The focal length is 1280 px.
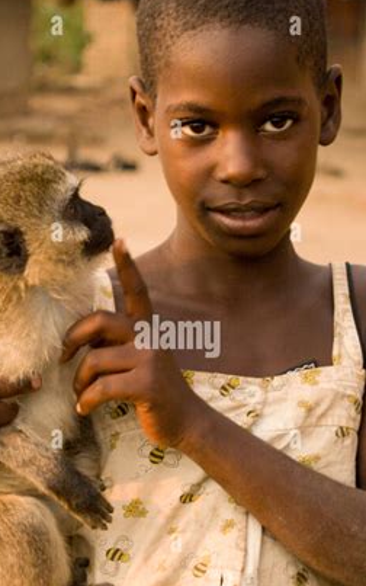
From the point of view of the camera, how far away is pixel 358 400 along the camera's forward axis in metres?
1.98

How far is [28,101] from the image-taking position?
1878 centimetres

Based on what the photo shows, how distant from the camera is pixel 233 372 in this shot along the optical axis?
1.99 m

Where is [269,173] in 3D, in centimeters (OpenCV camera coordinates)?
(12, -17, 187)

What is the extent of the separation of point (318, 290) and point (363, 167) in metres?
15.3

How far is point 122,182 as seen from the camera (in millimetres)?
14990

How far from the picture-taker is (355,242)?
1176cm

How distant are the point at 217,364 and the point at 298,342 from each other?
0.45 ft

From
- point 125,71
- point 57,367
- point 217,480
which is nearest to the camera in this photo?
point 217,480

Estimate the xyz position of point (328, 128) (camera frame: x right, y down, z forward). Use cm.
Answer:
(23, -26, 208)

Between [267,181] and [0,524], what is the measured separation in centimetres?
76

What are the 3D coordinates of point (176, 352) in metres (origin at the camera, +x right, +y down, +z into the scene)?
(-0.01, 0.09, 1.98)

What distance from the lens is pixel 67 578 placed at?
2.12 m

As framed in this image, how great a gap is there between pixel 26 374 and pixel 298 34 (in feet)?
2.32

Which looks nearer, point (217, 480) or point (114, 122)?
point (217, 480)

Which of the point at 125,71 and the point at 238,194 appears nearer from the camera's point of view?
the point at 238,194

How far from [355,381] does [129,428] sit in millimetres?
356

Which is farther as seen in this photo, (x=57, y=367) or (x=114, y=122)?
(x=114, y=122)

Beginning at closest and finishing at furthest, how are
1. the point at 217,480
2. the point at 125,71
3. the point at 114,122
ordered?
the point at 217,480 → the point at 114,122 → the point at 125,71

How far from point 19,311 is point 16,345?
0.08 meters

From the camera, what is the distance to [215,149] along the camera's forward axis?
1.87 m

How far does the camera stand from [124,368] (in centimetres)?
179

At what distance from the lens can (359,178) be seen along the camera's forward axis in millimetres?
16258
